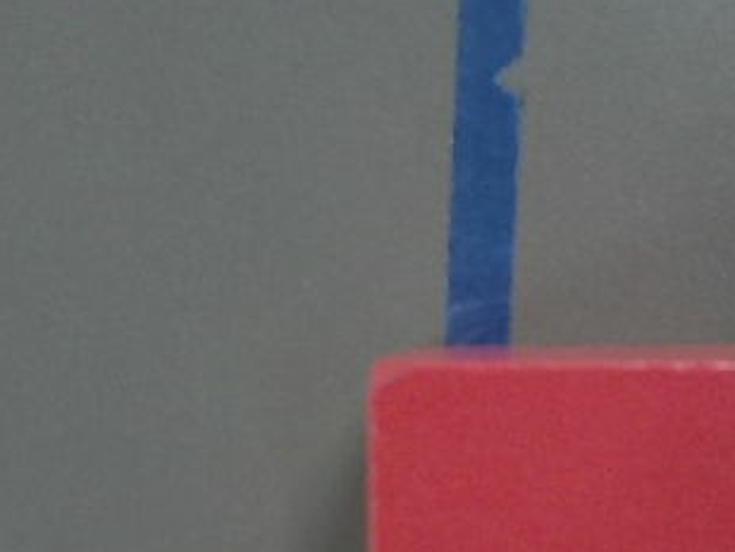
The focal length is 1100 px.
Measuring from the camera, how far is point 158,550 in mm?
173

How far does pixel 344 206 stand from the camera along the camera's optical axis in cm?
16.9

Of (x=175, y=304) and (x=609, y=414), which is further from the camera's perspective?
(x=175, y=304)

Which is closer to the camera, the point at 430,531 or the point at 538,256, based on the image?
the point at 430,531

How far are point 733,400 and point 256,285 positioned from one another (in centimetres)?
8.1

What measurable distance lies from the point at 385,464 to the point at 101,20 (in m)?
0.09

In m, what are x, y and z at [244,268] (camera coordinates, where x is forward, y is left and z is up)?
(0.171, 0.018, 0.001)

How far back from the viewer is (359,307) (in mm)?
169

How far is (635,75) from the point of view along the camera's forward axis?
0.535ft

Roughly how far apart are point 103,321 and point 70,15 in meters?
0.05

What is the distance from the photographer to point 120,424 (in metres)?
0.17

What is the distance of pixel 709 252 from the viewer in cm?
16.1

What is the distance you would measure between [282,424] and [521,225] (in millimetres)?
47

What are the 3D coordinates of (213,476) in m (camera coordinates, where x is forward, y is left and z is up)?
(0.172, 0.023, -0.031)

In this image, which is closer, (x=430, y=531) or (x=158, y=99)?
(x=430, y=531)

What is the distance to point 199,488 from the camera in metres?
0.17

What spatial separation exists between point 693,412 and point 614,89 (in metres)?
0.07

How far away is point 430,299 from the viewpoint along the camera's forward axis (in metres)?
0.17

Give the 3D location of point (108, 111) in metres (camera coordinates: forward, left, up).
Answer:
(0.174, 0.038, 0.025)

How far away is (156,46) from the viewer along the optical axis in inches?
6.83
